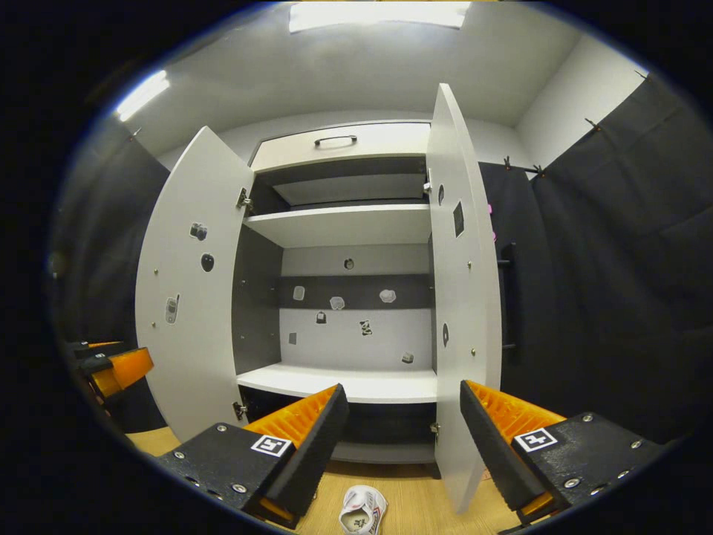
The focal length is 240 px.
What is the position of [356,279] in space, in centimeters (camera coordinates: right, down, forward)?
(-0.2, 4.4, 80.3)

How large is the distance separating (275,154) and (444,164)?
0.493 m

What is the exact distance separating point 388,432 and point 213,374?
1.605 ft

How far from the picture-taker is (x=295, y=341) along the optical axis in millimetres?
783

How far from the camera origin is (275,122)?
181.7 cm

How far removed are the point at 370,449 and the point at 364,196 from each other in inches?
33.59

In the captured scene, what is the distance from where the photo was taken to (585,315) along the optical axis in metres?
0.564

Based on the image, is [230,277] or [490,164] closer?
[230,277]

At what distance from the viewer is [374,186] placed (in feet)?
2.285

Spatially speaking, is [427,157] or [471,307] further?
[427,157]

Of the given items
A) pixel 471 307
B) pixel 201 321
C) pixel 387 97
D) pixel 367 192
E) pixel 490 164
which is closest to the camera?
pixel 471 307

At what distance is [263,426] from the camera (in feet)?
0.277

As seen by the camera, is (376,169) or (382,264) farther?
(382,264)

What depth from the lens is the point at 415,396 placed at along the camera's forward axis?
1.367ft

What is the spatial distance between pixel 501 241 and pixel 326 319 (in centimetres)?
78.4

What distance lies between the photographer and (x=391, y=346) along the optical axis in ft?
2.379

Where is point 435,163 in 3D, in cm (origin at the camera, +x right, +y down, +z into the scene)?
(14.3, -22.9, 39.7)

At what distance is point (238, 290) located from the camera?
0.567m

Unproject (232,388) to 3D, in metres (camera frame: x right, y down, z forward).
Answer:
(-0.320, 0.322, 0.452)

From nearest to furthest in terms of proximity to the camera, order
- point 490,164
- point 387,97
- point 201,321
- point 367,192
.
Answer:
point 201,321, point 367,192, point 490,164, point 387,97

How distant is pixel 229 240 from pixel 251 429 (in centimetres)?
52.8

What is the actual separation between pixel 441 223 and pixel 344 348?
576mm

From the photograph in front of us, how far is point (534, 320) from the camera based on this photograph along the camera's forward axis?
0.734 metres
